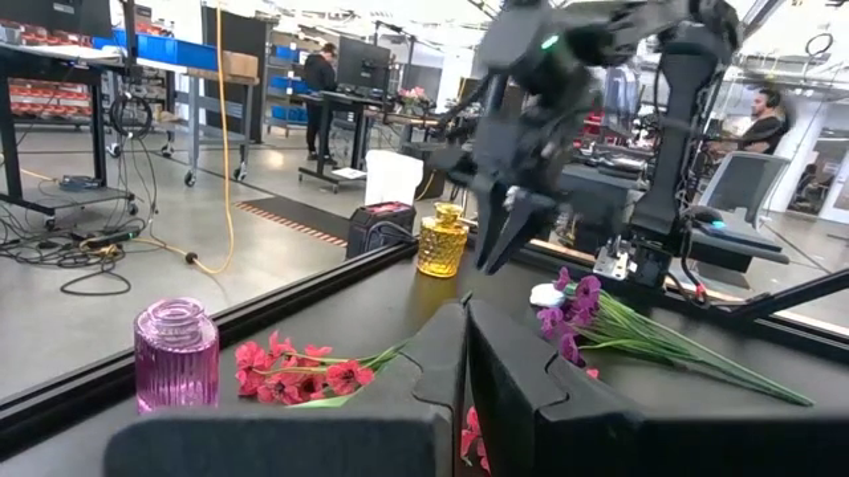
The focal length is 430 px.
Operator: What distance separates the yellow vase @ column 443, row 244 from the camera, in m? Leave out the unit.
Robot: 0.623
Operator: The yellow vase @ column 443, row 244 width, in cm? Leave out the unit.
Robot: 6.8
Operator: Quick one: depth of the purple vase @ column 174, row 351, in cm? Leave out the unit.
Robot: 27.5
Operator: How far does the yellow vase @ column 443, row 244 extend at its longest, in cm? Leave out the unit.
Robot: 11.1
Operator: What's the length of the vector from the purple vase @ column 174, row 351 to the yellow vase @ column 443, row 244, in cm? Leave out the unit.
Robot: 40.1
